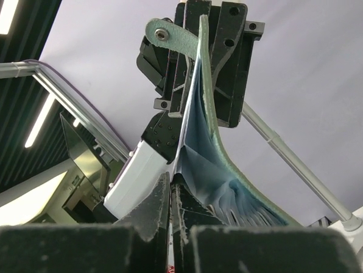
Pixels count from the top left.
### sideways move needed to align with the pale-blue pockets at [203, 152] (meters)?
0.019m to the right, roughly.

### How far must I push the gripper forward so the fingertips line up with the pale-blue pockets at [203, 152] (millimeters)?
16mm more.

